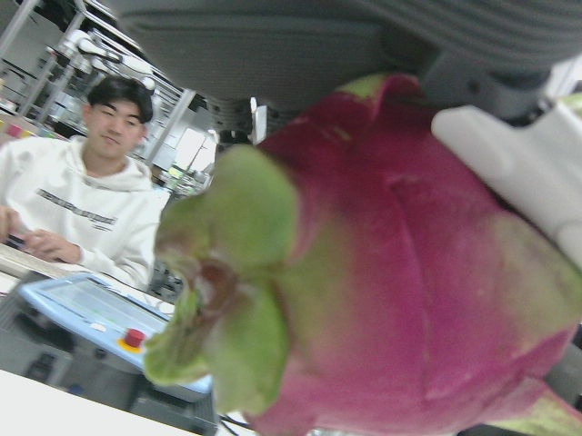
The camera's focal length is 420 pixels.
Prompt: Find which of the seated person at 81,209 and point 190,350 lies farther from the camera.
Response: The seated person at 81,209

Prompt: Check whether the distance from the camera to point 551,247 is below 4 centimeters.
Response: No

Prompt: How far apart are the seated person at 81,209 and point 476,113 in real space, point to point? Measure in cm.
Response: Around 120.5 centimeters

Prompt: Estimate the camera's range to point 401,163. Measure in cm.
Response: Around 7.9 centimeters

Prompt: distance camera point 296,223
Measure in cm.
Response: Around 7.6 centimeters

